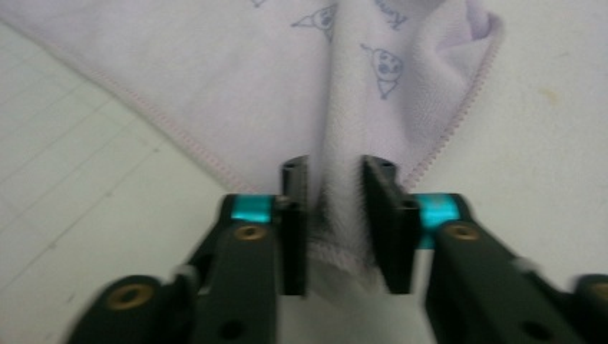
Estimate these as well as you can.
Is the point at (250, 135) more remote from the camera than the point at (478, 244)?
Yes.
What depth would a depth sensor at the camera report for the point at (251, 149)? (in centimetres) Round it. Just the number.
11
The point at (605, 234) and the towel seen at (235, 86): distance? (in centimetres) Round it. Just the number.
15
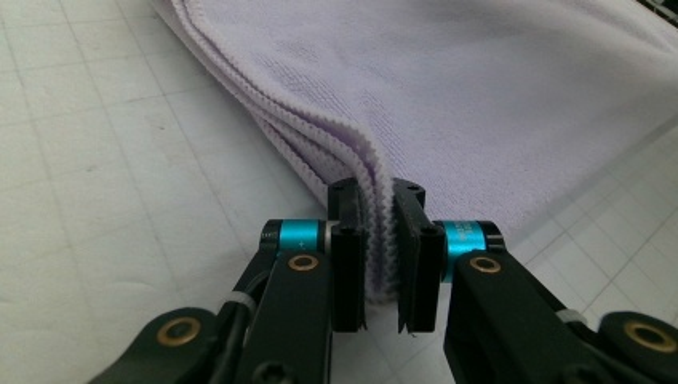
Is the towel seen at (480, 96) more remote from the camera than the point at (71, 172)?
Yes.
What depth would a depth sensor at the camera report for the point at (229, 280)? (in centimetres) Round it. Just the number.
10
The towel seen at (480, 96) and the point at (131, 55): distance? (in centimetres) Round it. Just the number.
16
